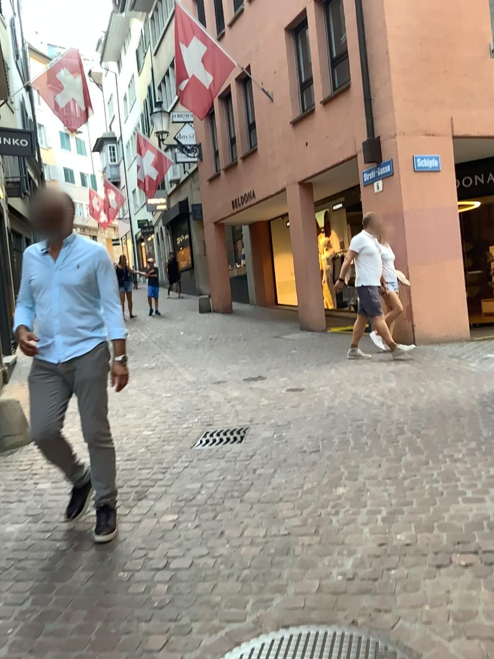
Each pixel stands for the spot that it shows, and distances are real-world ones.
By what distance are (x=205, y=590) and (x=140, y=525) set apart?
855mm

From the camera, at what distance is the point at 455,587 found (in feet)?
8.12

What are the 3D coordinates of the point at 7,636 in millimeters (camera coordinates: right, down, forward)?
(-910, 1166, 2530)

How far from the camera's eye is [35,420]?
11.5 ft

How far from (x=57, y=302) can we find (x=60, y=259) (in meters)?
0.23

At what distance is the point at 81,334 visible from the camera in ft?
11.2

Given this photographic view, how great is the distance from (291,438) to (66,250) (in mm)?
2137

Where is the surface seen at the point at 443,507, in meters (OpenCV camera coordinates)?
(0.94, 0.85, 3.19)

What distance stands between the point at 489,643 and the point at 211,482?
2099mm

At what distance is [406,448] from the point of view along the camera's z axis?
4178mm

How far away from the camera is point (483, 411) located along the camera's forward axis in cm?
484

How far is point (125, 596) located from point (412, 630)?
3.81ft

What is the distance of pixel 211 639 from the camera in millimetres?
2338

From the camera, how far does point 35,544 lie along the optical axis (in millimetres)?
3349

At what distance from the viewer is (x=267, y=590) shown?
8.65ft

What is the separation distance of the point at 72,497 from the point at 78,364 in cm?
80

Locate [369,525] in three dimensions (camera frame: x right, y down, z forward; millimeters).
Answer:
(569, 911, 3100)

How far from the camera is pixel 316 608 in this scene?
2456 millimetres
